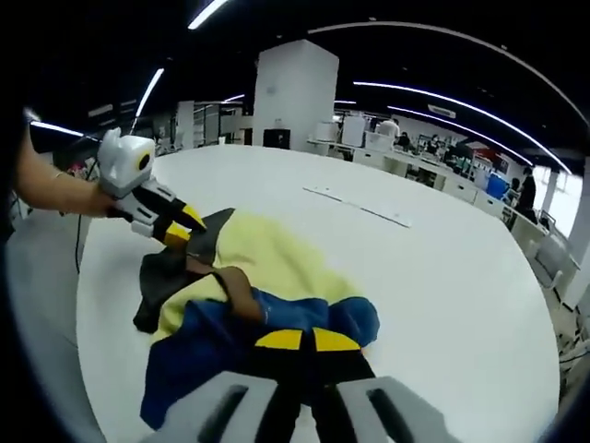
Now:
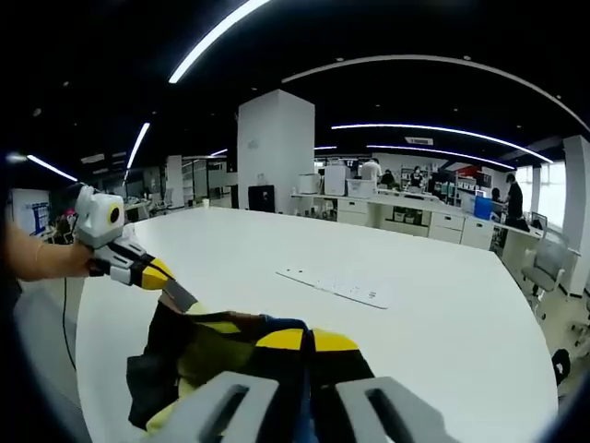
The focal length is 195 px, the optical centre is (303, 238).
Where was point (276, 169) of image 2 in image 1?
[293, 115]
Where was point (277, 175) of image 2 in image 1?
[295, 121]
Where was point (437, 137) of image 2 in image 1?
[460, 111]
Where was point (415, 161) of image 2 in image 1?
[434, 130]
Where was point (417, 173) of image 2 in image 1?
[434, 141]
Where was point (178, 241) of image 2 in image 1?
[197, 167]
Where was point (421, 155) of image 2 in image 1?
[442, 126]
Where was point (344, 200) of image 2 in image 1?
[360, 151]
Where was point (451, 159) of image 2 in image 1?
[471, 137]
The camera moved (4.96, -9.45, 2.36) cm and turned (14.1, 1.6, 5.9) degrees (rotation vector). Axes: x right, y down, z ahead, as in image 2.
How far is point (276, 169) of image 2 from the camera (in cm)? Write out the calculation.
In image 1: (293, 115)
Lens distortion: too large to triangulate
Depth ≈ 278.8 cm
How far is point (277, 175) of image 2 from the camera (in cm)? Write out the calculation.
In image 1: (295, 121)
Lens distortion: too large to triangulate
Depth ≈ 281.7 cm
